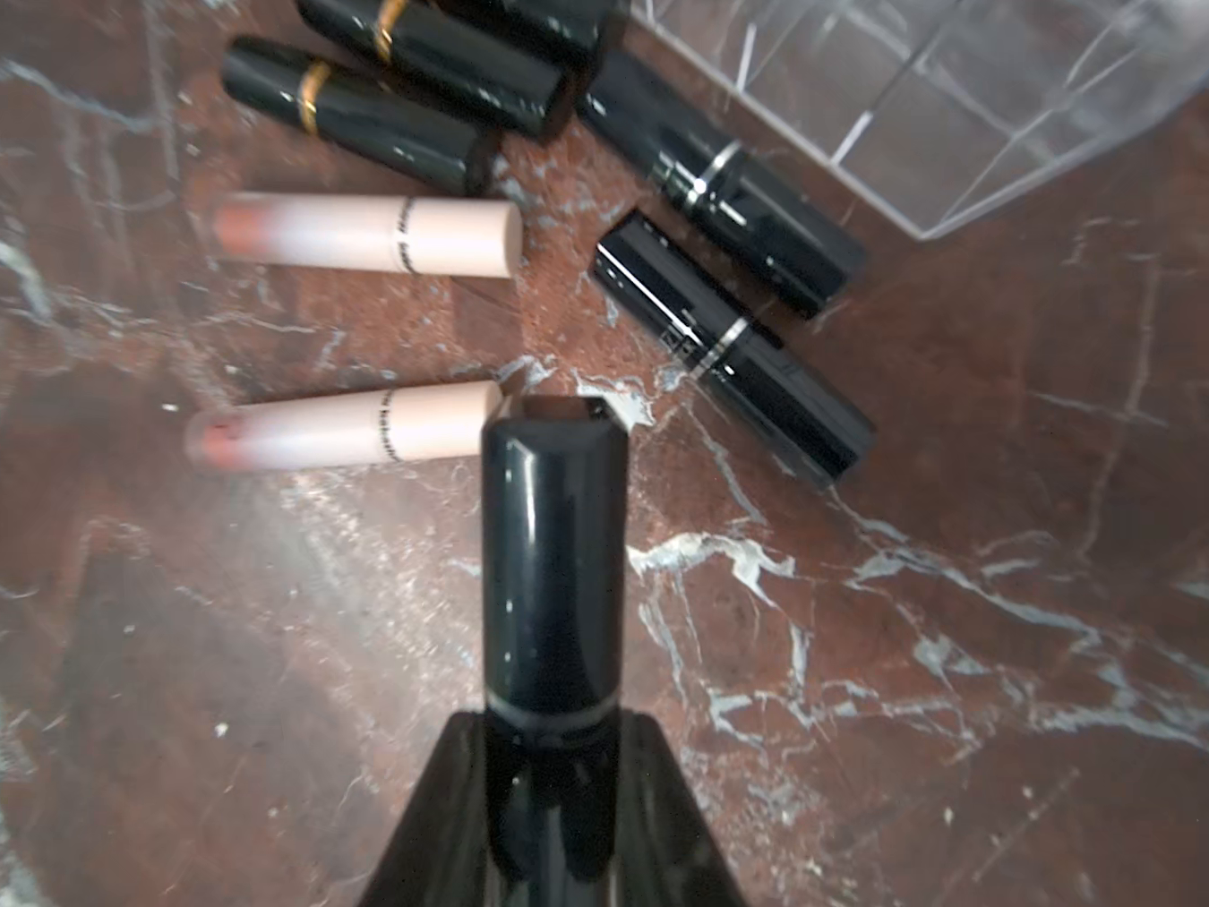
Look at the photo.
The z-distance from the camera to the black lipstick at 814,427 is 13.7 centimeters.
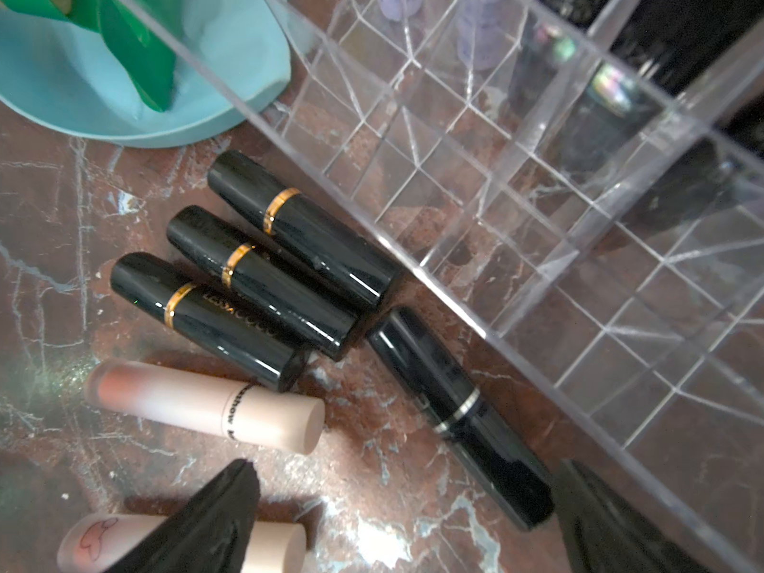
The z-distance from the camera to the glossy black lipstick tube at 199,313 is 11.7 centimeters.
